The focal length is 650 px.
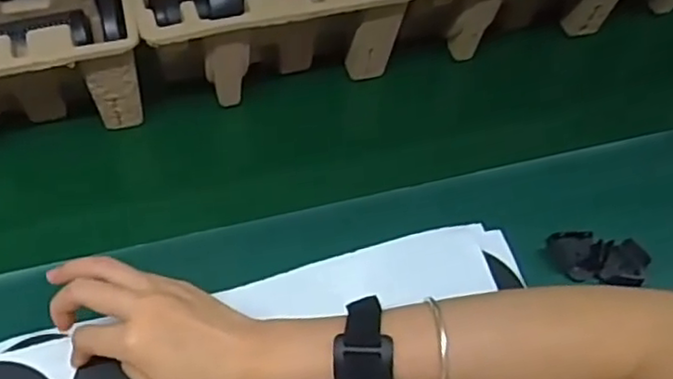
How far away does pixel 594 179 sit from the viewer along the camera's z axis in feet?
1.852

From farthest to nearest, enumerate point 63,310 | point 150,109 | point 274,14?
point 150,109 > point 274,14 > point 63,310

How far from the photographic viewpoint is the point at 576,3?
0.653 metres

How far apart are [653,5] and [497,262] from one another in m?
0.371

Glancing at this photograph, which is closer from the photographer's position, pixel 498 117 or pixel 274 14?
pixel 274 14

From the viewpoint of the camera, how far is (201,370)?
15.32 inches

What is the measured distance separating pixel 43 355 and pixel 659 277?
0.451 meters

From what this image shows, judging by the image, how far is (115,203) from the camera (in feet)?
2.038

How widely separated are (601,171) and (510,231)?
109 millimetres

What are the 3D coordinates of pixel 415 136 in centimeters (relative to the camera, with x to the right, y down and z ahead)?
(8.2, -5.7, 70.3)

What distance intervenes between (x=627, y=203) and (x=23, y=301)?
48.0 centimetres

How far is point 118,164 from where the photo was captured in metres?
0.610

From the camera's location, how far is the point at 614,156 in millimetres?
582

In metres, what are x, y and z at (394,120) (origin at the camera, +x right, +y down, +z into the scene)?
(0.059, -0.072, 0.682)

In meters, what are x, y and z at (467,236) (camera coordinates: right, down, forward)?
(0.095, 0.035, 0.489)

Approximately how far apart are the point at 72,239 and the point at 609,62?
594 millimetres

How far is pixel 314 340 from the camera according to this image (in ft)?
1.340

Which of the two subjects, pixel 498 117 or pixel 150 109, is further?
pixel 498 117

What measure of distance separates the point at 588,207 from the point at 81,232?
46.3 cm

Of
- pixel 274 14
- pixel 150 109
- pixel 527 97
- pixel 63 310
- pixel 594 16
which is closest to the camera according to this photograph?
pixel 63 310

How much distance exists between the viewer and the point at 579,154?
577 millimetres

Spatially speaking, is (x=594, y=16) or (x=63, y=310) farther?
(x=594, y=16)

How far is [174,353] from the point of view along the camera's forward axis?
382mm
